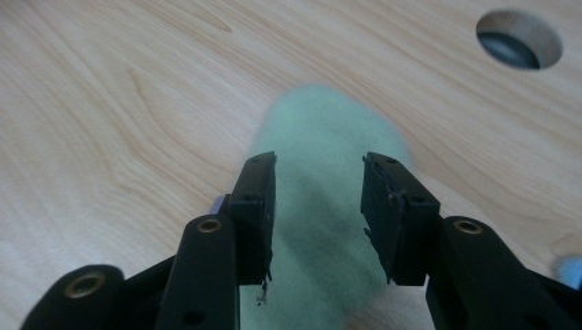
<question>Looking at this photo, is point column 287, row 226 farther from the camera than the green mitten at column 323, row 129? Return a boolean.</question>
<answer>False</answer>
<question>Looking at this photo, is point column 269, row 112 farther from the camera than point column 413, row 305? Return a boolean.</question>
<answer>True</answer>
<question>Looking at this photo, is point column 416, row 95 farther from the camera than point column 85, row 259? Return a boolean.</question>
<answer>True</answer>
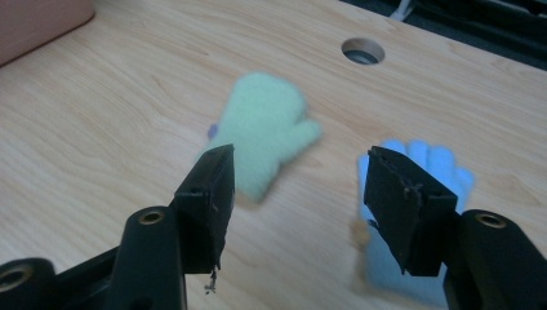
<question>Looking at this photo, is point column 408, row 261 farther from the camera than the blue glove at column 445, row 167? Return a boolean.</question>
<answer>False</answer>
<question>Looking at this photo, is point column 516, row 207 farther from the camera than point column 201, row 257? Return a boolean.</question>
<answer>True</answer>
<question>Looking at this photo, is point column 497, row 40 farther from the camera than point column 47, row 202? Return a boolean.</question>
<answer>True</answer>
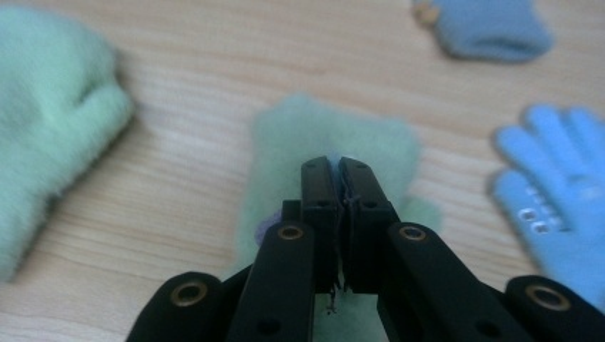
<question>Looking at this photo, is the green fleece at column 336, row 134 farther from the camera than point column 584, row 80? Return a boolean.</question>
<answer>False</answer>
<question>Looking at this photo, is point column 357, row 311 farther from the camera than point column 139, row 80? Return a boolean.</question>
<answer>False</answer>
<question>Looking at this photo, is point column 361, row 30 farther from the camera than point column 90, row 207? Return a boolean.</question>
<answer>True</answer>
